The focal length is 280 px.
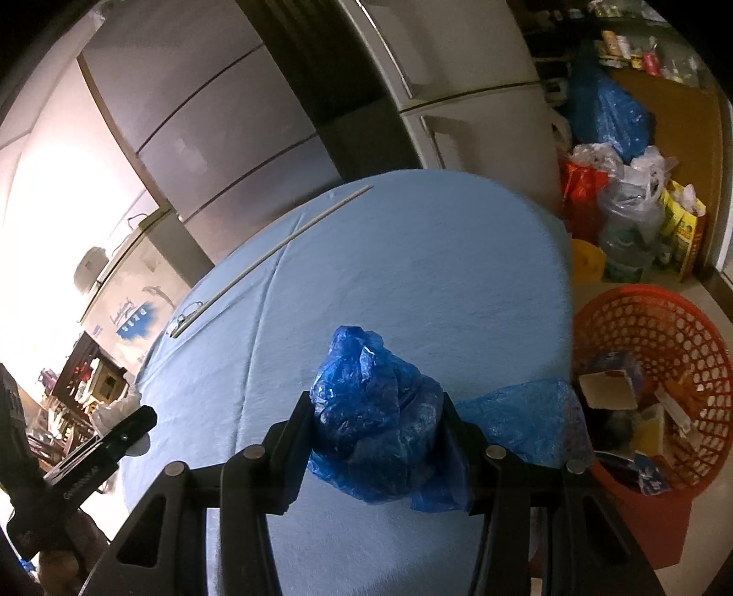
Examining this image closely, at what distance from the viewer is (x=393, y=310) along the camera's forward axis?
0.905 ft

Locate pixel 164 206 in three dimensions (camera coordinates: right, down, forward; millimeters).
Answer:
(-921, -516, 930)

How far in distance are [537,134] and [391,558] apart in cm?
106.7

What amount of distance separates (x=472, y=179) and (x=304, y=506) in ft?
1.636

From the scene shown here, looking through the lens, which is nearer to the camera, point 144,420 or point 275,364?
point 144,420

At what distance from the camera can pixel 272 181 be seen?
73.0 centimetres

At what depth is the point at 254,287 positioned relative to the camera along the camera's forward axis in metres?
0.477

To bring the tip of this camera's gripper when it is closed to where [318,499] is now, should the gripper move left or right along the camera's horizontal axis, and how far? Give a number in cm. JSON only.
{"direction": "left", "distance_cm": 3.9}

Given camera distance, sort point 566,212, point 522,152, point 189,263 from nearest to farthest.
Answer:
point 522,152
point 566,212
point 189,263

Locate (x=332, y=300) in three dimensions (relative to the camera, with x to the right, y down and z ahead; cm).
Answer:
(-4.5, -2.5, 33.3)

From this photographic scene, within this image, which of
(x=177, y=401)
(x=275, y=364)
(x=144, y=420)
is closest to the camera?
(x=144, y=420)

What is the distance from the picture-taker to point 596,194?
65.9 cm

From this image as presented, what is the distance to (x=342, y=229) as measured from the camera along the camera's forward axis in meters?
0.472

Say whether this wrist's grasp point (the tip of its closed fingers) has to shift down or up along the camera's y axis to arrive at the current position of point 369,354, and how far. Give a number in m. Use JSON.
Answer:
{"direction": "up", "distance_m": 0.024}

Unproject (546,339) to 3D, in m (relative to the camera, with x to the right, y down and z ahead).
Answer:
(0.131, 0.013, 0.181)

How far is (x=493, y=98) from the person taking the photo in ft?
1.912

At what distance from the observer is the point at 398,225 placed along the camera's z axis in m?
0.395

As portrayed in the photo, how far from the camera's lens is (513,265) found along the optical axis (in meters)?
0.245

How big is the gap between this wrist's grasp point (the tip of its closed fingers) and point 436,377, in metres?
0.090

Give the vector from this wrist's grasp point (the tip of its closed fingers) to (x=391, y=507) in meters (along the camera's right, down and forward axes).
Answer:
(0.012, 0.083, 0.023)

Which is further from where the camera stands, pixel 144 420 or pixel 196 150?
pixel 196 150

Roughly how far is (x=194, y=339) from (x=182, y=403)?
158 millimetres

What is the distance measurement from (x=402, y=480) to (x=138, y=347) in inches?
68.80

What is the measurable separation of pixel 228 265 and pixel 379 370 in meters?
0.698

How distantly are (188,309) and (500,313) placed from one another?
66.2 cm

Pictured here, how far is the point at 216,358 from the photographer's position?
1.222ft

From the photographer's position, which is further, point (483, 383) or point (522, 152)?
point (522, 152)
